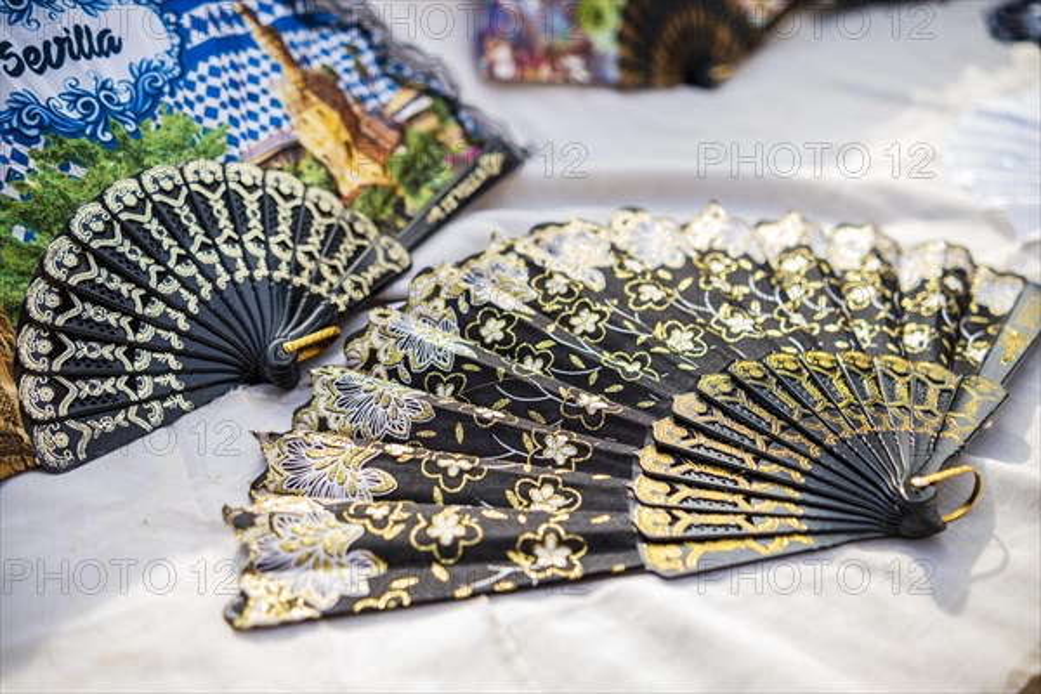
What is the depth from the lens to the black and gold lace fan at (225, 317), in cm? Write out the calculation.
Edges: (17, 404), (411, 255)
True span across the line of sight ≈ 15.2 cm
Span in the image = √((411 − 17)² + (404 − 255)²) = 421 px
Focal length ≈ 2030 px
Distance = focal length × true span ÷ span in the image = 2030 × 15.2 ÷ 421 = 73.3 cm
